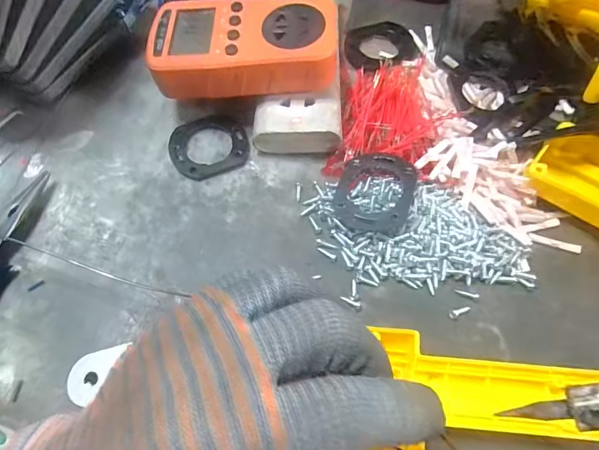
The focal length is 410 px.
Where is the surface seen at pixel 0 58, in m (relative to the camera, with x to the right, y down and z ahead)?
(-0.207, -0.115, 0.269)

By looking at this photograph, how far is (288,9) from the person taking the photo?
28.0 centimetres

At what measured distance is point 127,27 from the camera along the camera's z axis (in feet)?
1.089

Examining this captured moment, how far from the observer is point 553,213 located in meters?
0.294

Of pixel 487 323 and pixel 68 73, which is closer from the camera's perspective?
pixel 487 323

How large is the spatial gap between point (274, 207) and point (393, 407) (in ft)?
0.597

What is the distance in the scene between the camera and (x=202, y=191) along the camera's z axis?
0.292m

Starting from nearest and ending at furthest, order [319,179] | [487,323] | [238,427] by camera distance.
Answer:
[238,427], [487,323], [319,179]

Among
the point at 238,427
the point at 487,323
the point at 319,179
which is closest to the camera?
the point at 238,427

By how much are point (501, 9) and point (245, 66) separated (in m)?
0.237

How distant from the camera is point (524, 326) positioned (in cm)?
26.8

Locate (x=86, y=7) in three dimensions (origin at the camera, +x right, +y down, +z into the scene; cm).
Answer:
(-15.8, -16.1, 29.4)

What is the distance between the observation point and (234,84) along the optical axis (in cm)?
28.1

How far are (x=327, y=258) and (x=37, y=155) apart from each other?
23.2cm

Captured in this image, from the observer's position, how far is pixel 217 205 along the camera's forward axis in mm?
287

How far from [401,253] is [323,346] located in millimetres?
152

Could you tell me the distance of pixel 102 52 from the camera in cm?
32.5

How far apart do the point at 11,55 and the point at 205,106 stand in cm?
13.9

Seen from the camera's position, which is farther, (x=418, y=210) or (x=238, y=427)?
(x=418, y=210)

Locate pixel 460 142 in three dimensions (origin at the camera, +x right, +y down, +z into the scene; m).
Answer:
(0.109, -0.056, 0.288)

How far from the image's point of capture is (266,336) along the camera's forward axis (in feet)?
0.422

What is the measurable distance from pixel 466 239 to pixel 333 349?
172 millimetres

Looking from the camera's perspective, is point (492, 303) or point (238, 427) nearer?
point (238, 427)
